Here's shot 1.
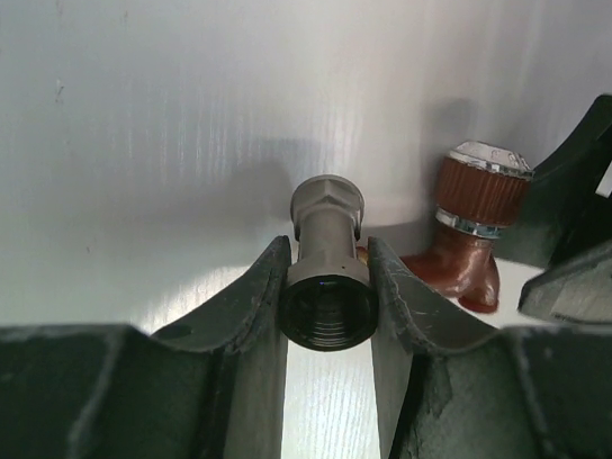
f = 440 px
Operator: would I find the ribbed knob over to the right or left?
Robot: Right.
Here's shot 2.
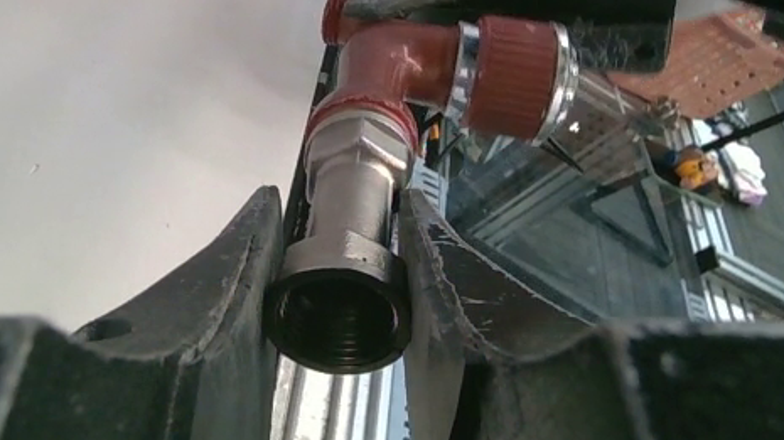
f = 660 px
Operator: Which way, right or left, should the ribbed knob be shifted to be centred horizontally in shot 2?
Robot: Left.
